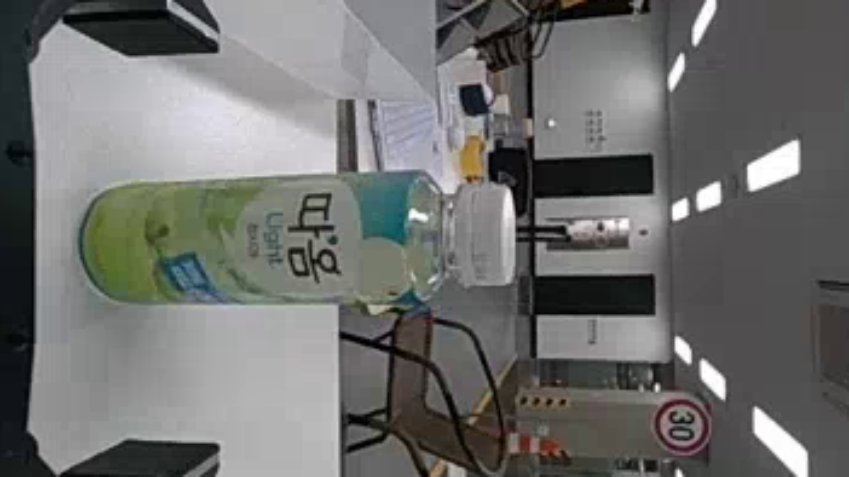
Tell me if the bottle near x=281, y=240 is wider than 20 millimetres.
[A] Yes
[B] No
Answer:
A
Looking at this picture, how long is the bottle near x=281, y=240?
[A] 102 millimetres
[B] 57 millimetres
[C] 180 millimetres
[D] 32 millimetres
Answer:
C
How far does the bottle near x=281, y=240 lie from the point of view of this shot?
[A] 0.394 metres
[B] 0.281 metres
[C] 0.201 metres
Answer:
C
